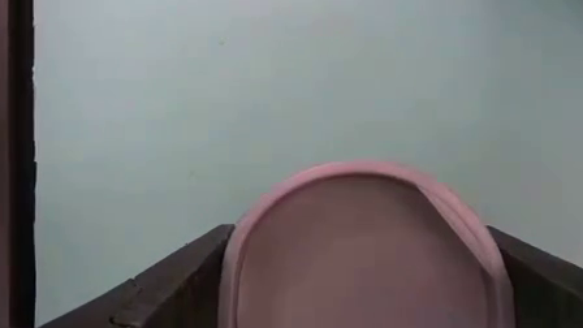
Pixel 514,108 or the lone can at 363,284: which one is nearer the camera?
lone can at 363,284

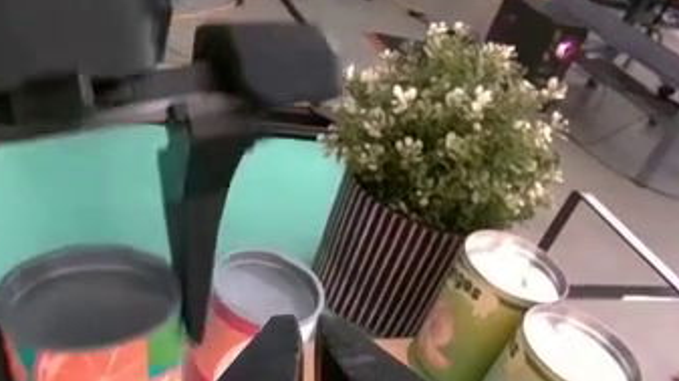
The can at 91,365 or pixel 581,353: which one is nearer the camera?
can at 91,365

